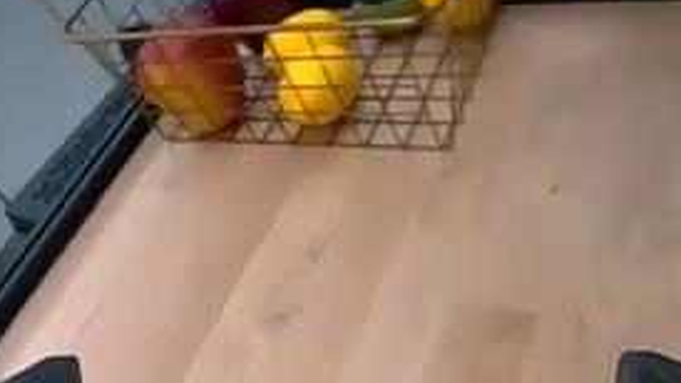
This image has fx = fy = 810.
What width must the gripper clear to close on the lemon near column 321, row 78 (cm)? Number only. 5.6
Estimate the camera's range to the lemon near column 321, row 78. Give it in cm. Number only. 57.9
